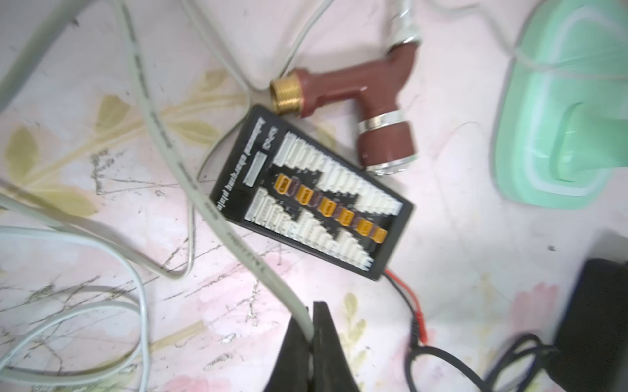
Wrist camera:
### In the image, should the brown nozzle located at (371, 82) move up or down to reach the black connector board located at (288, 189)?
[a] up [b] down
b

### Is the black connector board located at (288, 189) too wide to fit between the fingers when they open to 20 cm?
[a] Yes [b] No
b

